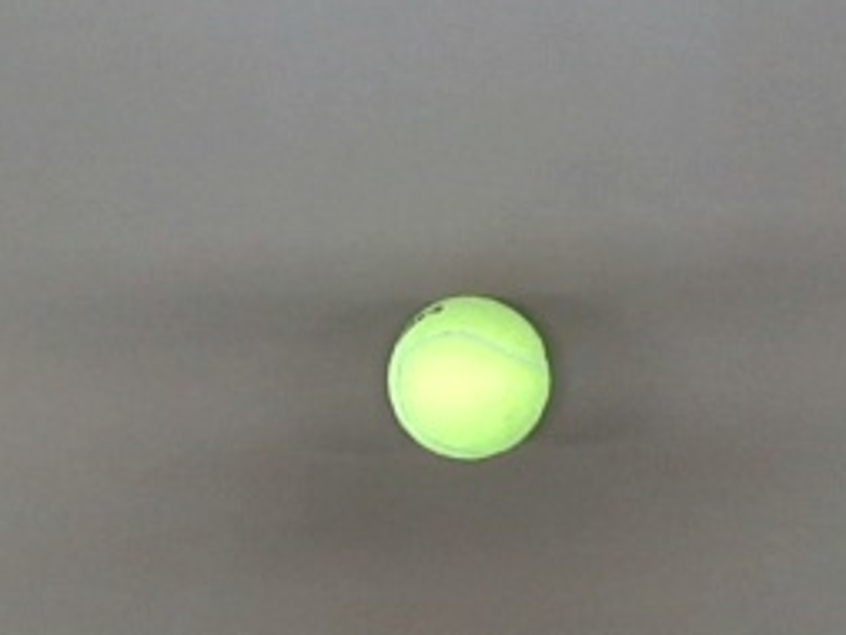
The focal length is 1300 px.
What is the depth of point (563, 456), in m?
0.56
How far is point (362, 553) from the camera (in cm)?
58.0
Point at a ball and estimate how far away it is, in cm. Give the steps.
Position in the image: (469, 355)
Endpoints: (469, 295), (469, 459)
Size in pixels = 459 − 295 = 164 px
Real size ≈ 6.5 cm
Distance from the camera = focal length × real size / size in pixels = 1300 × 6.5 / 164 = 51.5 cm
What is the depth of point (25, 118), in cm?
54.6
